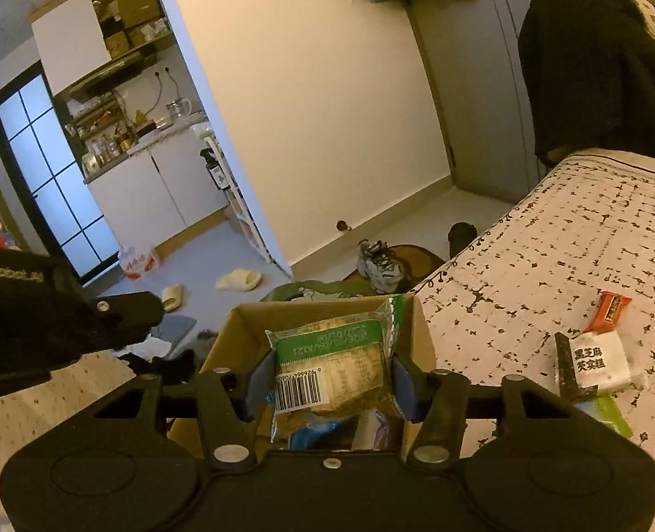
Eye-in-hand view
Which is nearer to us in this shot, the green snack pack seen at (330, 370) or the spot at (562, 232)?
green snack pack seen at (330, 370)
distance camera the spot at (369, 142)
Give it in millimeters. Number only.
1276
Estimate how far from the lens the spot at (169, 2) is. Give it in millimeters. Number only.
828
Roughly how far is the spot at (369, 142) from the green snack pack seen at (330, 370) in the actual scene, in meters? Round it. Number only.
1.28
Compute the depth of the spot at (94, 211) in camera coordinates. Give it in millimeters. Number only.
2225
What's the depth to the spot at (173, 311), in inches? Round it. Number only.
57
